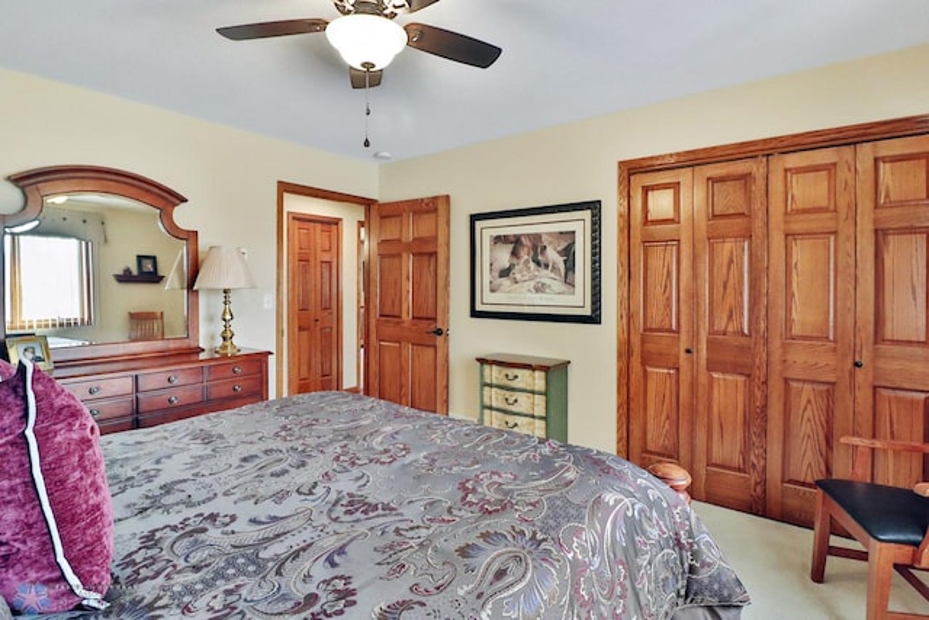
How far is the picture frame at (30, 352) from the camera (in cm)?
249.0
